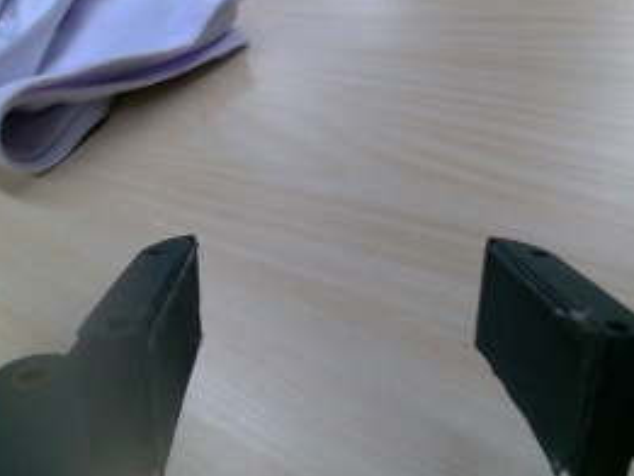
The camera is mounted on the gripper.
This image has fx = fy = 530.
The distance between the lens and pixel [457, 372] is 14.5 centimetres.
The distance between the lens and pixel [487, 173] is 19.5 centimetres.
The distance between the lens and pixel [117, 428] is 7.0 centimetres.
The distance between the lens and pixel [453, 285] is 16.4 centimetres.
